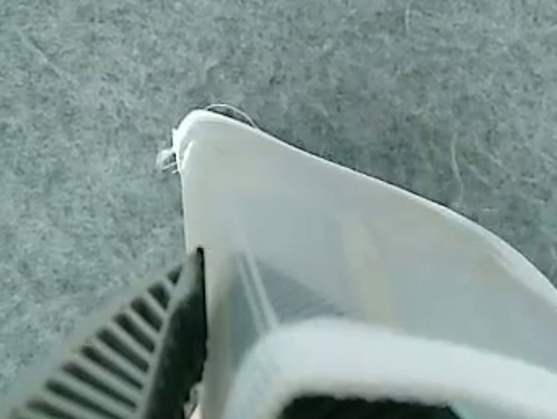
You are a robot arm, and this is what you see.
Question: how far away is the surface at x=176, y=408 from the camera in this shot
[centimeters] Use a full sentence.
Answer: The distance from the camera to the surface at x=176, y=408 is 11.2cm.

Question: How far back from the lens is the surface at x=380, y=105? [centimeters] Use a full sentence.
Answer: From the viewpoint of this photo, the surface at x=380, y=105 is 31.2cm away.

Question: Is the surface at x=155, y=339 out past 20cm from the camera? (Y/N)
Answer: N

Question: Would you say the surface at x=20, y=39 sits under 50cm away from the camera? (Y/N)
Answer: Y

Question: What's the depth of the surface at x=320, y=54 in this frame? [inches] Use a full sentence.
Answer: From the lens, the surface at x=320, y=54 is about 12.2in away.

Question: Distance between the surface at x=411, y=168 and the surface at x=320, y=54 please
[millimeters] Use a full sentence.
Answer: The actual distance between the surface at x=411, y=168 and the surface at x=320, y=54 is close to 62mm.

